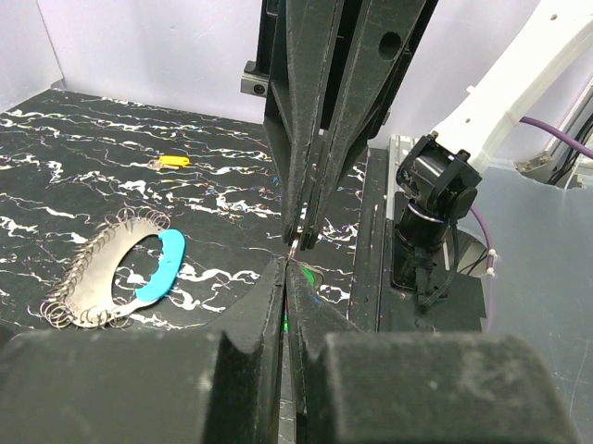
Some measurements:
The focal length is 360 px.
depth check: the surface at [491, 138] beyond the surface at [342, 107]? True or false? true
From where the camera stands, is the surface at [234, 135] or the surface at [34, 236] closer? the surface at [34, 236]
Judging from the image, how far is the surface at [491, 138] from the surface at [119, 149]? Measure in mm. about 574 mm
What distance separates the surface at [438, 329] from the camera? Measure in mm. about 414 mm
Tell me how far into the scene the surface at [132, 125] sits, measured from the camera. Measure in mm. about 697 mm
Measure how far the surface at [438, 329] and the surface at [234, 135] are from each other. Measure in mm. about 492 mm
